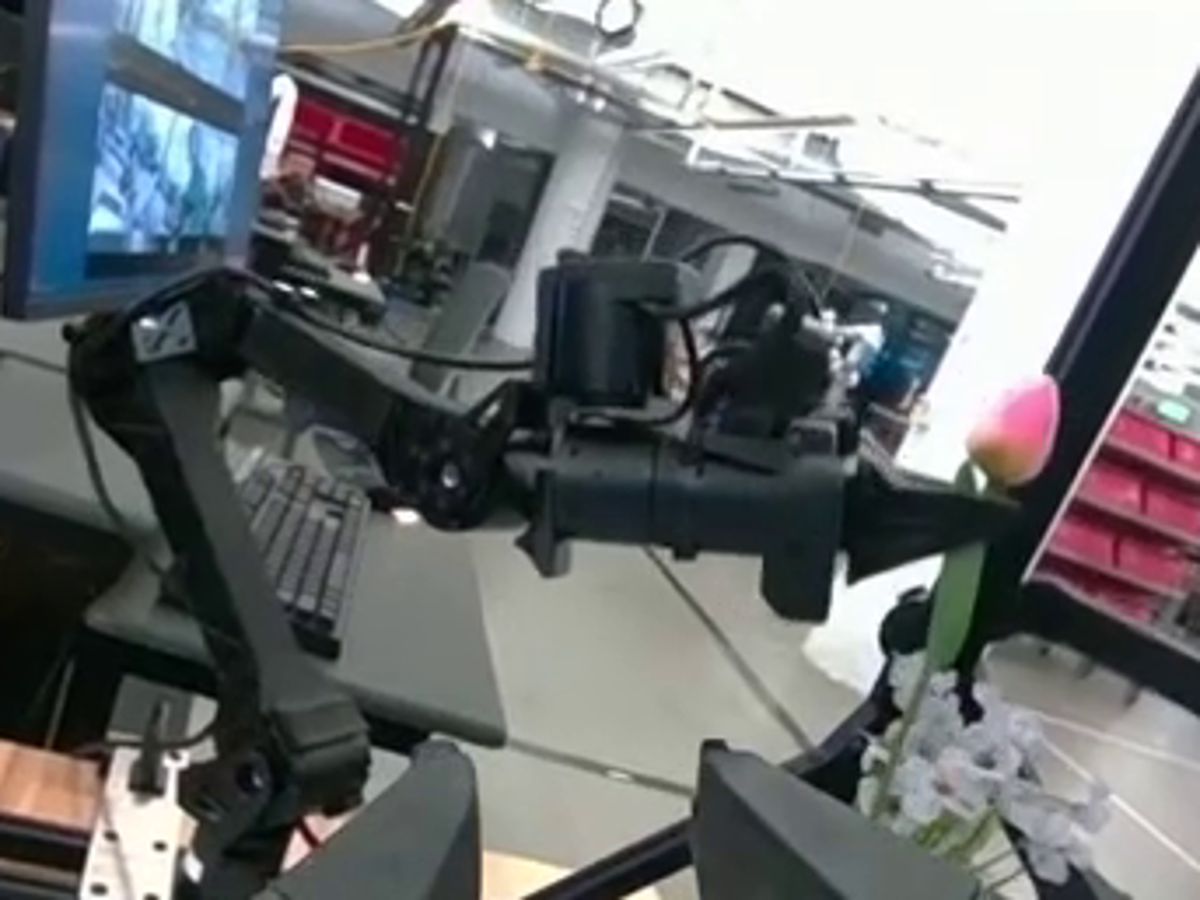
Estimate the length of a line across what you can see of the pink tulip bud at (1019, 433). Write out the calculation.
Real size ~ 4.2 cm
Edge pixels: (983, 475), (1055, 393)
Size in pixels = sqrt((1055 - 983)**2 + (475 - 393)**2) = 109 px
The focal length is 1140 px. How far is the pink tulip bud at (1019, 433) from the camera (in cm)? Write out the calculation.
Distance = focal length * real size / size in pixels = 1140 * 4.2 / 109 = 43.9 cm
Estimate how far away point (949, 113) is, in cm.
498.2
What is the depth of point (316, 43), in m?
5.21
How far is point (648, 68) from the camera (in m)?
5.17
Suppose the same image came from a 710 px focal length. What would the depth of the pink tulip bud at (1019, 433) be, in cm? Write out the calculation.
Distance = focal length * real size / size in pixels = 710 * 4.2 / 109 = 27.4 cm
